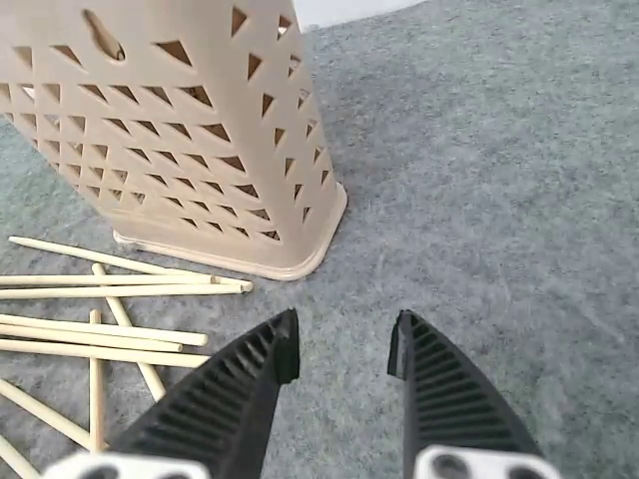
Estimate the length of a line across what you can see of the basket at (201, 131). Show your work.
Real size ≈ 14.1 cm
Opposite edges: (29, 140), (324, 140)
Size in the image = 324 − 29 = 295 px
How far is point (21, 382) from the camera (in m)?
0.227
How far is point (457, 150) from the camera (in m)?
0.262
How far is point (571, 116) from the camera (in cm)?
25.8
